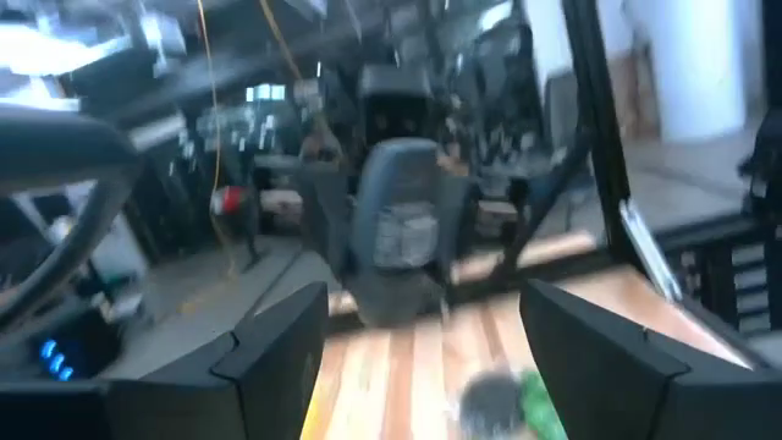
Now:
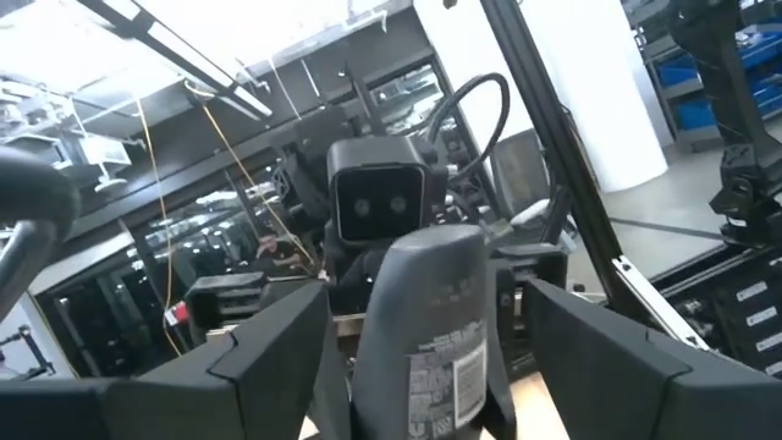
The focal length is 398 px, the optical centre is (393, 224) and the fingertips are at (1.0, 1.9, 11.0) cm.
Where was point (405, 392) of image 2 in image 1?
[374, 234]
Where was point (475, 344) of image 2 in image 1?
[422, 215]
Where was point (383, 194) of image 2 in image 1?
[398, 115]
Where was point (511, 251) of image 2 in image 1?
[487, 171]
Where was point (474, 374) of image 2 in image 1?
[423, 235]
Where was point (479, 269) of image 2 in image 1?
[431, 170]
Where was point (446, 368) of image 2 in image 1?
[399, 223]
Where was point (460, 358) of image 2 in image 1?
[409, 220]
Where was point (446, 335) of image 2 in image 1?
[401, 203]
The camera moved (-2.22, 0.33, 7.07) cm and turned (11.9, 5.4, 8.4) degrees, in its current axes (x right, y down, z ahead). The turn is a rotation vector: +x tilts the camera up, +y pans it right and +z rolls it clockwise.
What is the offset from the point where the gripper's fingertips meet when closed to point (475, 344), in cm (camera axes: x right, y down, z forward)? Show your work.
In image 1: (422, 215)
Lens distortion: small
Without the rotation = (422, 215) rotated by (-11.9, -5.4, -8.4) degrees = (389, 297)
Disparity in x = 389 − 475 = -86 px
Pixels from centre = 389 − 393 = -4 px
Depth = (focal length × move right − pixels from centre × move ahead) / disparity = (398 × (-2.22) − (-4) × 7.07) / (-86) = (-883.56 − (-28.28)) / (-86) = -855.28 / (-86) = 9.9 cm
Right of the camera = (x − centre x) × depth / focal length = (475 − 393) × 9.9 / 398 = 2.0 cm
Down from the camera = (y − centre y) × depth / focal length = (344 − 224) × 9.9 / 398 = 3.0 cm
Offset = (right, down, depth) − fingertips = (2.0, 3.0, 9.9) − (1.0, 1.9, 11.0) = (1.0, 1.1, -1.1) cm
Between the fingers? yes
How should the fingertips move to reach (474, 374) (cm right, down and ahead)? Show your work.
In image 1: (423, 235)
Lens distortion: small
Without the rotation = (423, 235) rotated by (-11.9, -5.4, -8.4) degrees = (393, 317)
Disparity in x = 393 − 474 = -81 px
Pixels from centre = 393 − 393 = 0 px
Depth = (focal length × move right − pixels from centre × move ahead) / disparity = (398 × (-2.22) − 0 × 7.07) / (-81) = (-883.56 − 0) / (-81) = -883.56 / (-81) = 10.9 cm
Right of the camera = (x − centre x) × depth / focal length = (474 − 393) × 10.9 / 398 = 2.2 cm
Down from the camera = (y − centre y) × depth / focal length = (374 − 224) × 10.9 / 398 = 4.1 cm
Offset = (right, down, depth) − fingertips = (2.2, 4.1, 10.9) − (1.0, 1.9, 11.0) = (1.2, 2.2, -0.1) cm
Between the fingers? no
